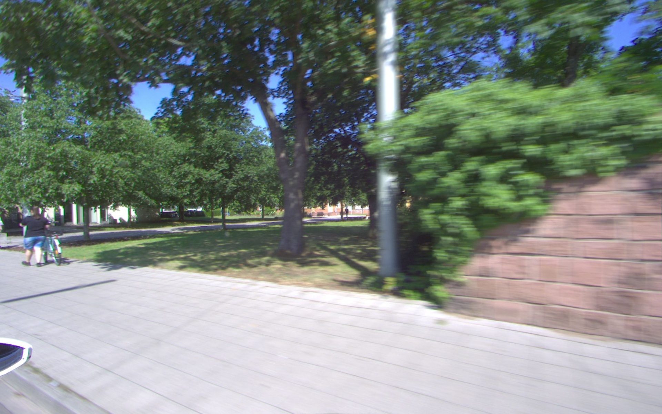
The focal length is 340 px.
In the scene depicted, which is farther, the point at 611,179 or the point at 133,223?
the point at 133,223

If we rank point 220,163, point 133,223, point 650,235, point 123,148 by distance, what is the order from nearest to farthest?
point 650,235
point 123,148
point 220,163
point 133,223

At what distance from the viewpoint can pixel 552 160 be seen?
11.1 ft

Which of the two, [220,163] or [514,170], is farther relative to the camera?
[220,163]

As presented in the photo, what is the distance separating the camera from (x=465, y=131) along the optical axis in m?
3.49

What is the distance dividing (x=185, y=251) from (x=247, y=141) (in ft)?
43.9

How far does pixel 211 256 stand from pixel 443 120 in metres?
8.08

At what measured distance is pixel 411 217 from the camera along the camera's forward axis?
4057 mm

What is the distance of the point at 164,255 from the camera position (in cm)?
1031

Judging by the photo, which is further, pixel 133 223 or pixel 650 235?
pixel 133 223

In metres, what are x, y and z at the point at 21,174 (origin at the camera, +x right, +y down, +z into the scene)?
(-13.08, -1.56, 14.27)

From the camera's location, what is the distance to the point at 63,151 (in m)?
13.5

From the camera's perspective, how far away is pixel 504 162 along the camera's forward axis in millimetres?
3550

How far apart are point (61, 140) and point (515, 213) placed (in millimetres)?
18908

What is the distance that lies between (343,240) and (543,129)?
35.6 feet

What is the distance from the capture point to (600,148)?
3143 mm

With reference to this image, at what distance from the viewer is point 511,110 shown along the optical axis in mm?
3434

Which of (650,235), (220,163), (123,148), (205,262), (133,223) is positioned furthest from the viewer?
(133,223)

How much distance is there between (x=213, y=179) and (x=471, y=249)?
64.5ft

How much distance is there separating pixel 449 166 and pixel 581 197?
126 centimetres

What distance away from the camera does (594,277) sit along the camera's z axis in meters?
3.23

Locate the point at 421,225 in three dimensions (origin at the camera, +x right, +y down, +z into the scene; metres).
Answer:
(1.05, 0.14, 3.93)

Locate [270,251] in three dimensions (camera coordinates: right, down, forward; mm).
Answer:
(-1665, 1005, 9323)
